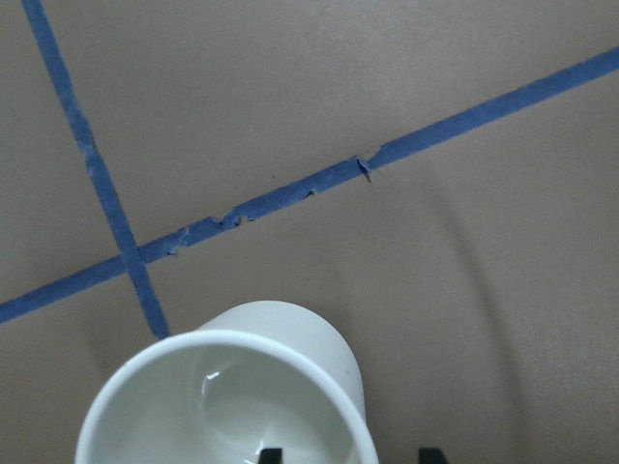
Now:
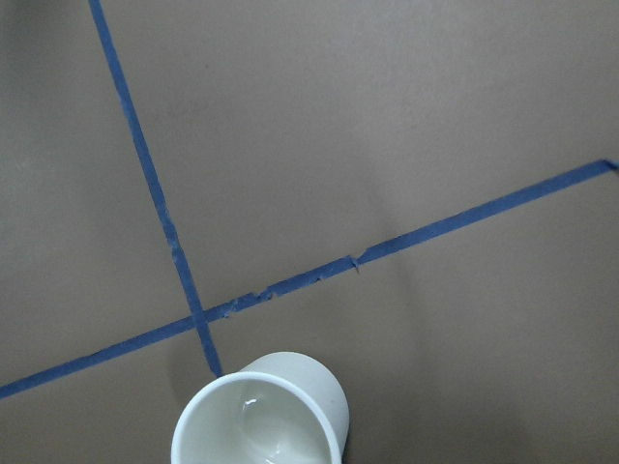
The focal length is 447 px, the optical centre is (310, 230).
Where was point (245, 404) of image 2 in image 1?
[206, 379]
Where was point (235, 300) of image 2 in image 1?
[185, 229]
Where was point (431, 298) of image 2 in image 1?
[479, 214]
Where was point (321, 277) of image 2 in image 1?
[314, 191]
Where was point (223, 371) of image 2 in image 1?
[171, 333]
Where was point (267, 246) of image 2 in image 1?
[231, 148]
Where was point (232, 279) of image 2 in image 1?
[180, 199]
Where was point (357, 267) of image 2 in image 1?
[368, 173]
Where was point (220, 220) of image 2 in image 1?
[157, 111]
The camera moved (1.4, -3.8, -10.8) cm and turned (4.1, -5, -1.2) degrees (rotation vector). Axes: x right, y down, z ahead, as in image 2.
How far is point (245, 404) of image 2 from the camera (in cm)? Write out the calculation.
Match in image 1: (206, 379)
Lens distortion: small
Corrected for the turn = (206, 379) rotated by (-4.1, 5, 1.2) degrees = (241, 411)
Disparity in y = 411 - 404 = 7 px, too small to triangulate
Estimated depth ≈ 32.2 cm
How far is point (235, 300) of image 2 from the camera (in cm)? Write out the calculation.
Match in image 1: (185, 229)
Lens distortion: small
Corrected for the turn = (185, 229) rotated by (-4.1, 5, 1.2) degrees = (226, 259)
Disparity in y = 259 - 300 = -41 px
Pixels from centre = 259 - 230 = 29 px
Depth = (focal length · move down - pixels from centre · move ahead) / disparity = (447 · (-3.8) - 29 · (-10.8)) / (-41) = (-1698.6 - (-313.2)) / (-41) = -1385.4 / (-41) = 33.8 cm
